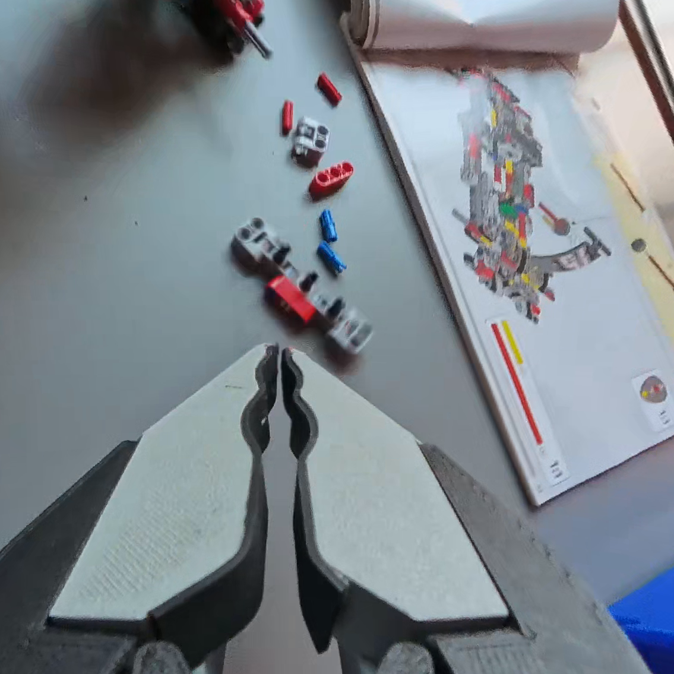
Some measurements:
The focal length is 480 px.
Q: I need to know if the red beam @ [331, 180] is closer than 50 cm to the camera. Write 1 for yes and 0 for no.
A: 1
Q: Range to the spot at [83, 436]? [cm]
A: About 15.2 cm.
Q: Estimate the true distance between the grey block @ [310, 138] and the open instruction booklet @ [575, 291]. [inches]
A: About 6.7 in.
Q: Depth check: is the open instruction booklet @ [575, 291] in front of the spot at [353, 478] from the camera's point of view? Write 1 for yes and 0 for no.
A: 0
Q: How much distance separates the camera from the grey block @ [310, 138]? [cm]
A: About 24.1 cm.
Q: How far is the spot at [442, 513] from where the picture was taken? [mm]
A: About 80 mm.
